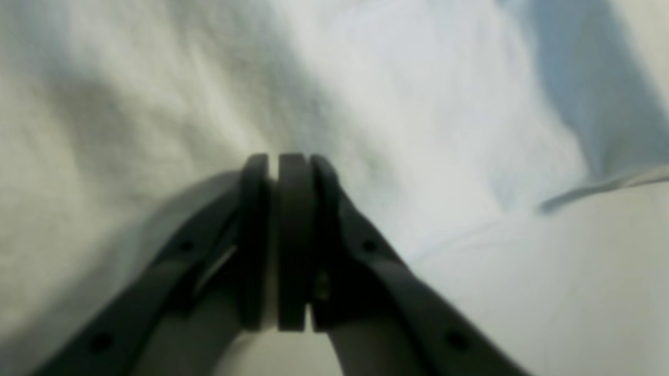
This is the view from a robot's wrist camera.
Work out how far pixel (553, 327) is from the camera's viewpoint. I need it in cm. around 17.8cm
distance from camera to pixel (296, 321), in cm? around 9.7cm
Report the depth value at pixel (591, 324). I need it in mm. around 188mm
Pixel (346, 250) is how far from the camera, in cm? around 8.6cm
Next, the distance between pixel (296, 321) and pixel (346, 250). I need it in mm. around 25mm
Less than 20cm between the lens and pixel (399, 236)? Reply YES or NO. YES
